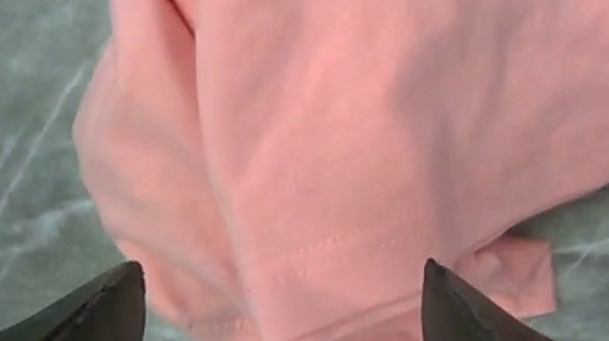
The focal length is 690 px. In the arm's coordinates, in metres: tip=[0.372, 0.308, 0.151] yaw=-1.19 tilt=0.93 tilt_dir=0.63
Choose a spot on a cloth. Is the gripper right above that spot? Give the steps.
Cloth: pixel (379, 57)
Where the gripper would land: (353, 259)
Error right in the image ≈ 0.009 m
Error up in the image ≈ 0.060 m
Image right, in the arm's axes = (cos(yaw), sin(yaw)) = (cos(-1.19), sin(-1.19)) = (0.372, -0.928)
Image up, in the arm's axes = (-sin(yaw), cos(yaw)) = (0.928, 0.372)
Move = error right × image right + error up × image up = 0.009 × (0.372, -0.928) + 0.060 × (0.928, 0.372) = (0.059, 0.014) m
Goal = tip + move = (0.372, 0.308) + (0.059, 0.014) = (0.431, 0.322) m
Distance to move = √(0.059² + 0.014²) = 0.061 m
Lined up (within 0.02 m)? 0.061 ≥ 0.02, so no
